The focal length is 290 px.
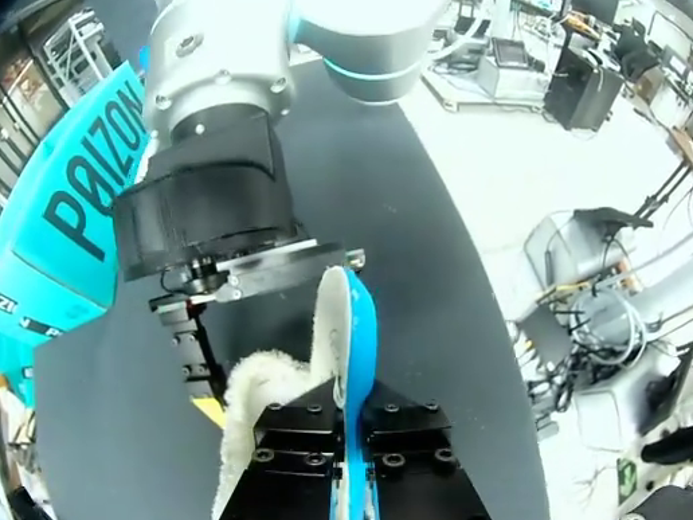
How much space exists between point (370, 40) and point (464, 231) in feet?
0.574

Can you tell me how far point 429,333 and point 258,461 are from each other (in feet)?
0.531

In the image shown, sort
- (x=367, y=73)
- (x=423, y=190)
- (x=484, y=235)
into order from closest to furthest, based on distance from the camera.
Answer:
(x=367, y=73)
(x=423, y=190)
(x=484, y=235)

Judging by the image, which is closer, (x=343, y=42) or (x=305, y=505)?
(x=305, y=505)

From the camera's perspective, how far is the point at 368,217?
251 millimetres

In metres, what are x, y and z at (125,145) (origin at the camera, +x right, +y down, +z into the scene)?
(-0.334, -0.180, 0.308)

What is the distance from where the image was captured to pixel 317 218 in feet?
0.840

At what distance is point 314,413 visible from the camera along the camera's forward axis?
0.263ft

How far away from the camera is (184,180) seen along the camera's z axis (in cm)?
7.2

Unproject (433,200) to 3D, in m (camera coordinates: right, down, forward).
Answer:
(0.080, -0.056, 0.252)

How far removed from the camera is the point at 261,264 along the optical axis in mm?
140

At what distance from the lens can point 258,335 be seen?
0.698ft

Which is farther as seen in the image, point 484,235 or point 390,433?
point 484,235

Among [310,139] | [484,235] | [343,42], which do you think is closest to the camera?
[343,42]

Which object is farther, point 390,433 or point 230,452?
point 230,452

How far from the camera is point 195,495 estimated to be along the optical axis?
0.496 ft

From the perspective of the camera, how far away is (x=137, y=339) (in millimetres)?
221

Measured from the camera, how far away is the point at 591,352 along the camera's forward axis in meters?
0.629

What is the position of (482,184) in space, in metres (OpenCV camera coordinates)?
(0.609, -0.347, 1.148)

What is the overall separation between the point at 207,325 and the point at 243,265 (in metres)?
0.119

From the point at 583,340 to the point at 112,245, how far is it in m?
1.170

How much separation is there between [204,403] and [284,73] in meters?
0.204

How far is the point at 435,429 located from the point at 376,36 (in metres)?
0.221
